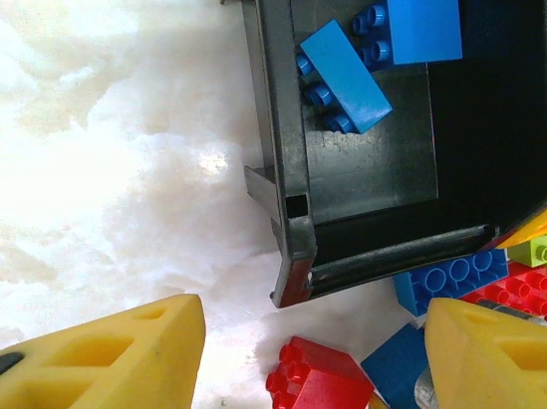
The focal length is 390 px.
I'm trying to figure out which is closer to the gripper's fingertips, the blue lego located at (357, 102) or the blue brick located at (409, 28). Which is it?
the blue lego
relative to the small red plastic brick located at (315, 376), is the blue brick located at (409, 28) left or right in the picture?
right
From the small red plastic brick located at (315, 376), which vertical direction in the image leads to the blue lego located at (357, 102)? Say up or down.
up
